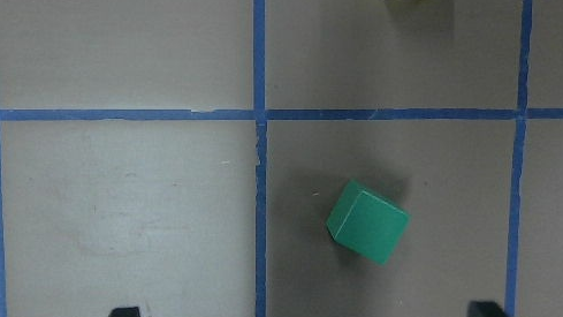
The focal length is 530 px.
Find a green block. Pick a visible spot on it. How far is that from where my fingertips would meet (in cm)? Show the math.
Where the fingertips would meet: pixel (300, 316), depth: about 16.0 cm
Green block: pixel (364, 223), depth: about 44.8 cm
Forward = object depth - fingertip depth = 44.8 - 16.0 = 28.8 cm
Right of the fingertips: about 7.6 cm
Down from the fingertips: about 2.5 cm
Distance = sqrt(forward^2 + right^2 + down^2) = sqrt(28.8^2 + 7.6^2 + 2.5^2) = 29.9 cm
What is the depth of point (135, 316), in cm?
14.3
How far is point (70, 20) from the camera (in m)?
0.47
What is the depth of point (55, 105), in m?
0.48
